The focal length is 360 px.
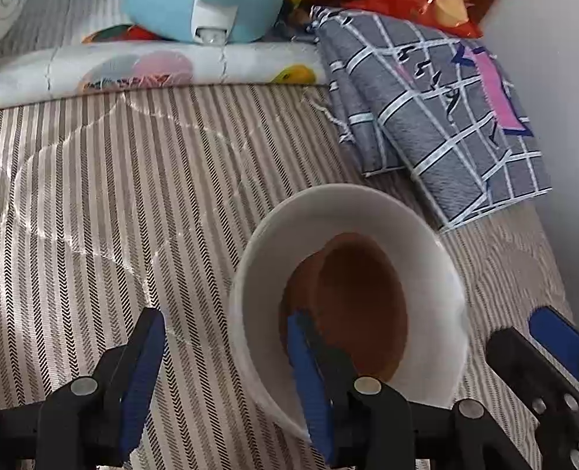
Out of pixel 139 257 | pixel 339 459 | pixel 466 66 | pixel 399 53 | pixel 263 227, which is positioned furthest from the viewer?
pixel 466 66

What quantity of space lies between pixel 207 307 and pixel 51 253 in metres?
0.090

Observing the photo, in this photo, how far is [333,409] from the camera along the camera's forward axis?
74 mm

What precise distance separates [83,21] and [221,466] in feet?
1.162

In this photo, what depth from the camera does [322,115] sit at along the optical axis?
0.915ft

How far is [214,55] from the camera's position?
0.227 metres

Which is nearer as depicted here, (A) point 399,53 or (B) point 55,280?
(B) point 55,280

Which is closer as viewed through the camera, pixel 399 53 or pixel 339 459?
pixel 339 459

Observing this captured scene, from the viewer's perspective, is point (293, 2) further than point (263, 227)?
Yes

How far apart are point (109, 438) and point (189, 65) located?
23.0 cm

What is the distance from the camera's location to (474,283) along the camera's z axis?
0.267 metres

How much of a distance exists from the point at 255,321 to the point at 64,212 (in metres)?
0.124

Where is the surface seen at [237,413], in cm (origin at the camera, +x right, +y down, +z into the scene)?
(-2.3, 9.0, 16.5)

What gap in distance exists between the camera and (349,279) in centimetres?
16.7

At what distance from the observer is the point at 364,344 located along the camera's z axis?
15.9 centimetres

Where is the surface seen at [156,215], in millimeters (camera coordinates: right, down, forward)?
(-75, -11, 193)

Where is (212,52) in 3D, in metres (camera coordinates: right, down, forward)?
(-0.050, -0.129, 0.227)

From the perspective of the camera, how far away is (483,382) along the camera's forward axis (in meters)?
0.231

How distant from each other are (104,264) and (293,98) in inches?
7.58

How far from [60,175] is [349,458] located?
0.674 ft

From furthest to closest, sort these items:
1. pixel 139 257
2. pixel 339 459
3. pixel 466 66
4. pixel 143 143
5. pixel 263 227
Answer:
pixel 466 66 → pixel 143 143 → pixel 139 257 → pixel 263 227 → pixel 339 459

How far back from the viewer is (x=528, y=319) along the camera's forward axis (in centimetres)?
28.1

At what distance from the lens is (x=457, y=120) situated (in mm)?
290
